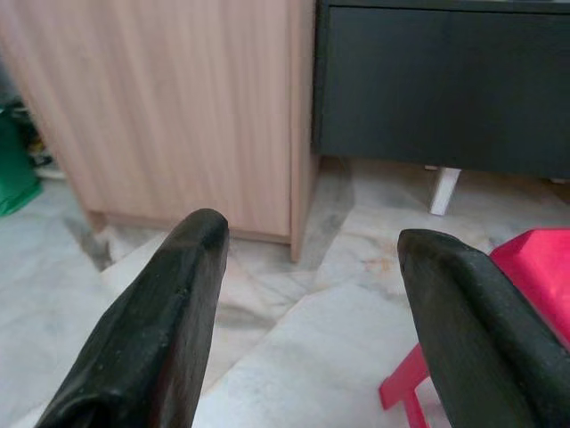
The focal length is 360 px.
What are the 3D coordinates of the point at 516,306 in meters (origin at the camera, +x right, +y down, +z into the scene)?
(0.039, 0.016, 0.061)

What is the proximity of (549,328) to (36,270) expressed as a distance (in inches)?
41.72

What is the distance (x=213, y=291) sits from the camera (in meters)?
0.089

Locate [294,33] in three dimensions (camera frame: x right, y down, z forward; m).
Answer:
(0.009, -0.285, 0.568)

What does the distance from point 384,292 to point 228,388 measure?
1.314 ft

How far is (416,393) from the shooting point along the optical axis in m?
0.558

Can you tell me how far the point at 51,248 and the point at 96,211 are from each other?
15.4 cm

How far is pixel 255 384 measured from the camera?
2.213 ft

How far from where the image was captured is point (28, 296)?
0.824m

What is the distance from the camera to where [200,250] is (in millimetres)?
76

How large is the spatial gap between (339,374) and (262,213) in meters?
0.372

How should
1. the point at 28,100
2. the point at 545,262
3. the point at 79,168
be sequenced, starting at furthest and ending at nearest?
the point at 79,168
the point at 28,100
the point at 545,262

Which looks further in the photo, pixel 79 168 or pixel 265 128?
pixel 79 168

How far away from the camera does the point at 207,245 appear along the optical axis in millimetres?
81

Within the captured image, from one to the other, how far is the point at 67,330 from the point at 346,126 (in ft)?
2.475

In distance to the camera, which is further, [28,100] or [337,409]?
[28,100]

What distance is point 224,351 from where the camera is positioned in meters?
0.724

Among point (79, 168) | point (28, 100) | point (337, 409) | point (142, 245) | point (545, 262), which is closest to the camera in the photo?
point (545, 262)

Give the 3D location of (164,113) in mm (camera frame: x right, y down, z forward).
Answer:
(-243, -195, 701)

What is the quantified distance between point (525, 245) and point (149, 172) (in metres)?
0.726

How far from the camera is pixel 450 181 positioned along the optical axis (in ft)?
3.139

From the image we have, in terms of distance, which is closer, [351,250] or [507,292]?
[507,292]

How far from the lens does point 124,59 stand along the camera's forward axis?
0.642 meters
